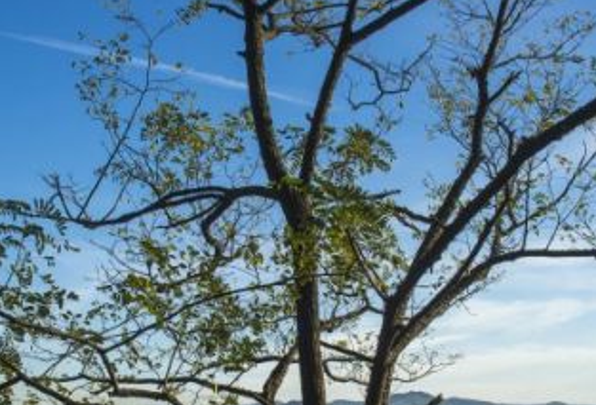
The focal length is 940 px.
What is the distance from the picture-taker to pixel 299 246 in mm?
3461

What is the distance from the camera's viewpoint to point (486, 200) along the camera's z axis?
3675mm

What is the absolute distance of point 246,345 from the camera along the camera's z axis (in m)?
4.06

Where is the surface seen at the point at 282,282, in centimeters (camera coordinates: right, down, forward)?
(-5, 28, 331)

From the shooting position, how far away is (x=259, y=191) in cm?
390

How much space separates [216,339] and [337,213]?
104 cm

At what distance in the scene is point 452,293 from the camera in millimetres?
4386

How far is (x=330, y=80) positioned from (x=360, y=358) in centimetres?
133

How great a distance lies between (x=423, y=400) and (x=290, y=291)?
159 cm

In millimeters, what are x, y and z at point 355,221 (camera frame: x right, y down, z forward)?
(206, 72, 3438)

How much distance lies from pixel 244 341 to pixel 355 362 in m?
1.05

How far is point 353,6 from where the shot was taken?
4240 millimetres

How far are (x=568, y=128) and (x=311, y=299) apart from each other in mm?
1224

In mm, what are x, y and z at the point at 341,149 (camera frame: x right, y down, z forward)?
(199, -240, 4374)

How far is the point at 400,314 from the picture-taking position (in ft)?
14.1

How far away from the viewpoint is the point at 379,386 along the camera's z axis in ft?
13.3

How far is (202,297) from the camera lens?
362 centimetres

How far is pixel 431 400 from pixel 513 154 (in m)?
1.51
